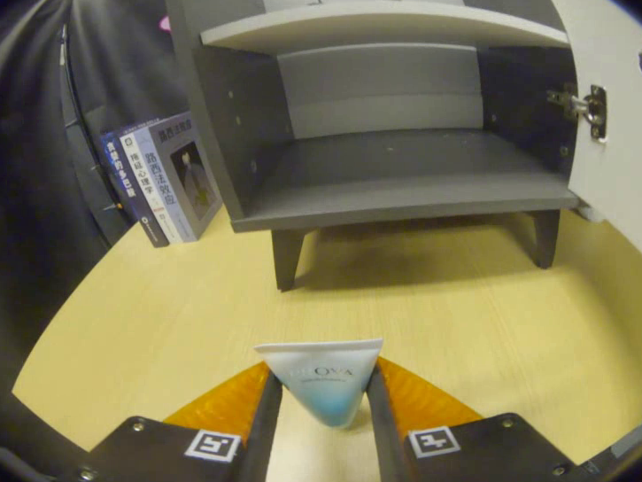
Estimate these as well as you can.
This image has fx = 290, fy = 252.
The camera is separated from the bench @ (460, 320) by 10.3 inches.
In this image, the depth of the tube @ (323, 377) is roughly 4.5 inches.
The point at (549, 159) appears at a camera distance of 9.4 inches.
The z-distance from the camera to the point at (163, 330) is 12.8 inches.
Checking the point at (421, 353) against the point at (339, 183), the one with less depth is the point at (421, 353).
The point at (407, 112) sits 16.4 inches from the camera.
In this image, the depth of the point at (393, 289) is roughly 12.6 inches.
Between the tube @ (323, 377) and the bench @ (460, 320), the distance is 8.1 inches.
